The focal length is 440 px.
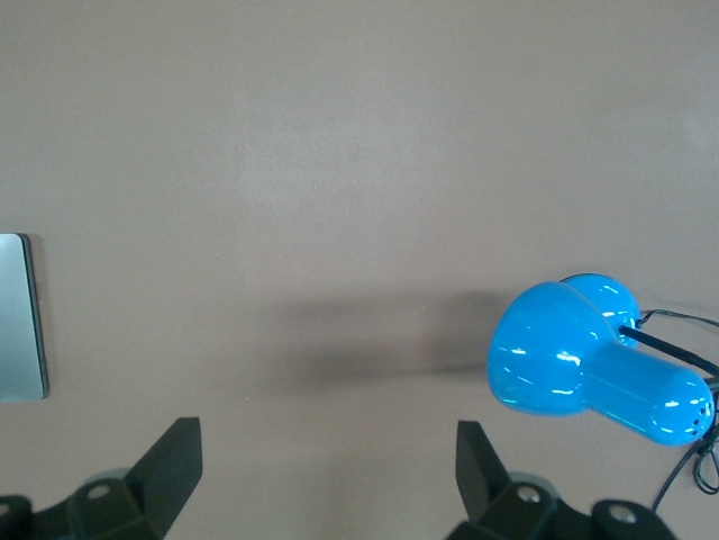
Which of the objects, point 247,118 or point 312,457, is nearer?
point 247,118

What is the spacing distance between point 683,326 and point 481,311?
27.4 cm

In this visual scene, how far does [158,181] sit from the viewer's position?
1.729 feet

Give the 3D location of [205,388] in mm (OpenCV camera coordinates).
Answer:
(-204, 151, 562)

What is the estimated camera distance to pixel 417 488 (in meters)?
0.590

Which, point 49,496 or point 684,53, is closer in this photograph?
point 684,53

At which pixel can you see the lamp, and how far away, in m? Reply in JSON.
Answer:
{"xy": [594, 367], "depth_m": 0.310}

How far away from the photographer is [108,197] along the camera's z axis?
527 millimetres

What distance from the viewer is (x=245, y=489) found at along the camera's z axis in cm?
58.1

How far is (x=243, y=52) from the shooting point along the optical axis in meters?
0.511

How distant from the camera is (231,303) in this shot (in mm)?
549

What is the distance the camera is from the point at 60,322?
545 millimetres

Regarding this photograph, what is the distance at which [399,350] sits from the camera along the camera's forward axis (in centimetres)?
56.4

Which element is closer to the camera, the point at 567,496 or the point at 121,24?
the point at 121,24

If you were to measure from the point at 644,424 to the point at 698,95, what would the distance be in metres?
0.471

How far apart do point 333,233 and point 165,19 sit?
1.038ft

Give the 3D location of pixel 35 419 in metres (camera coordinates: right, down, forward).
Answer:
(-0.425, 0.191, 0.560)

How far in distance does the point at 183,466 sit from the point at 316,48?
49.8cm
